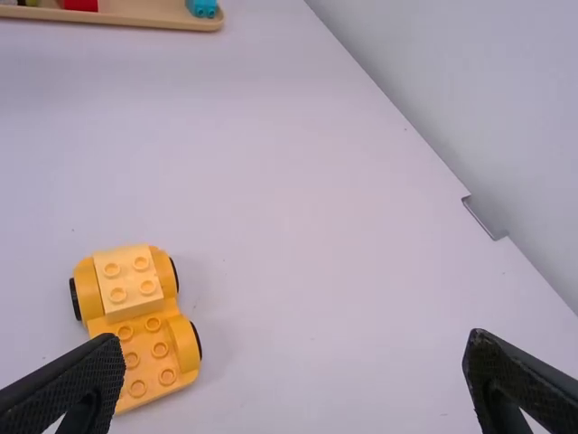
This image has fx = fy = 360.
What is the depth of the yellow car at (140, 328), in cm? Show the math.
Actual span ≈ 8.9 cm
Edge pixels: (109, 251), (167, 394)
Apparent span = √((167 - 109)² + (394 - 251)²) = 154 px
Distance = focal length × actual span / apparent span = 360 × 8.9 / 154 = 20.8 cm
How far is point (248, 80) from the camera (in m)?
0.43
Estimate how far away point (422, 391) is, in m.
0.27
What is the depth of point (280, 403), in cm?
23.1
